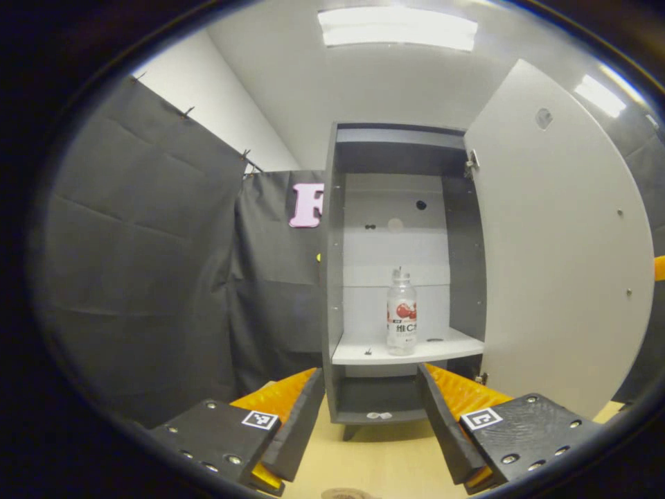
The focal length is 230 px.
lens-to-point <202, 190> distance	1039 mm.
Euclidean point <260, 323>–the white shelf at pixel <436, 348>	917 mm.
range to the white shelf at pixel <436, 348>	438 mm.
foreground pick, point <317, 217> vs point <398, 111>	Point <317, 217>.
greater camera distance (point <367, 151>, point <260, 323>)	Point <260, 323>.
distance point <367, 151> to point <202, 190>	942 mm.
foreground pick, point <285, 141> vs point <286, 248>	Point <286, 248>.
